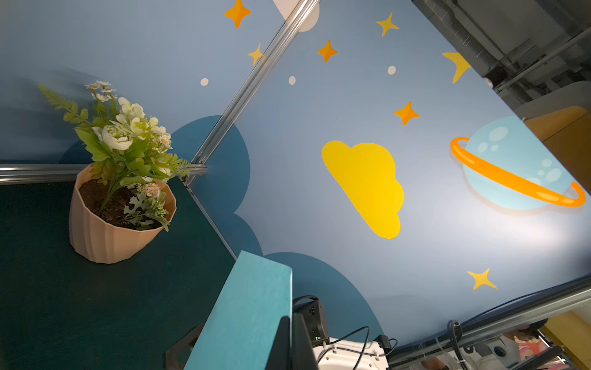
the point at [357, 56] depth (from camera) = 23.1 inches
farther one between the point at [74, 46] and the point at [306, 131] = the point at [306, 131]
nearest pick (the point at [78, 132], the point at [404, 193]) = the point at [78, 132]
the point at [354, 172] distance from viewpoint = 25.1 inches
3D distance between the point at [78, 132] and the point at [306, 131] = 20.8 inches
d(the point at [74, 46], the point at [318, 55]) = 21.5 inches
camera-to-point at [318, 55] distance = 24.5 inches
